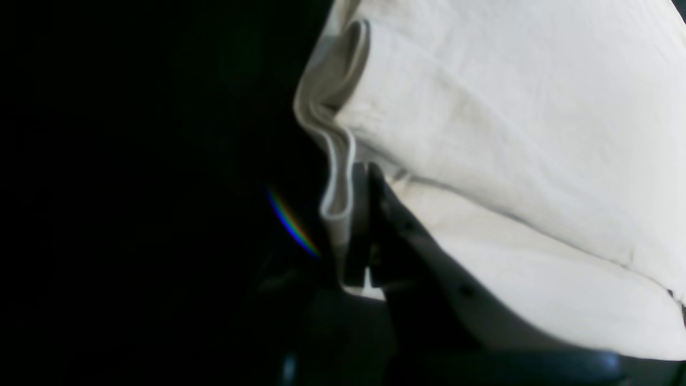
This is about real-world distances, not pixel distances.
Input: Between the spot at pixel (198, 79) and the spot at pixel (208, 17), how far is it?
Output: 2.3 cm
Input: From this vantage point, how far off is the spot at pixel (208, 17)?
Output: 10.4 cm
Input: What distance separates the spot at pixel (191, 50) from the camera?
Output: 10.3 cm
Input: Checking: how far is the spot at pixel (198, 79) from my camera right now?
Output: 10.4 cm
